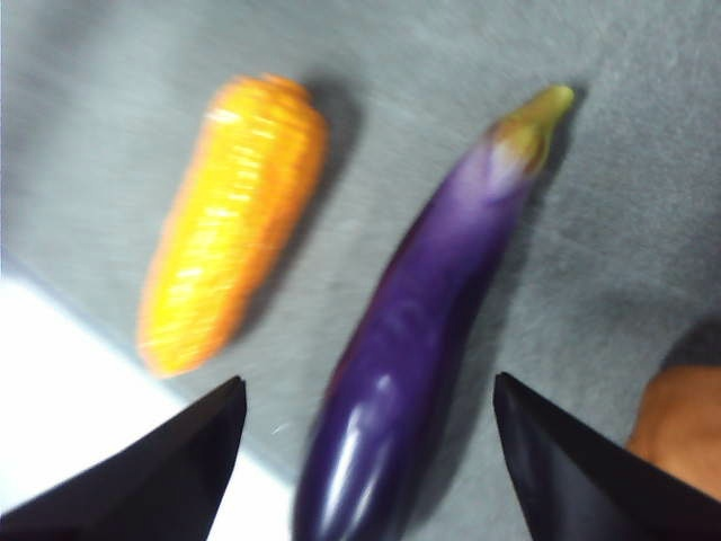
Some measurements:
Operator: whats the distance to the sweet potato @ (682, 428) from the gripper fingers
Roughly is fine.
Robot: 3 in.
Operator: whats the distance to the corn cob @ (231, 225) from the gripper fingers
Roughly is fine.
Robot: 4 in.
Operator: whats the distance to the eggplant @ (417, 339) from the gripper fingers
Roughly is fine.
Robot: 2 in.
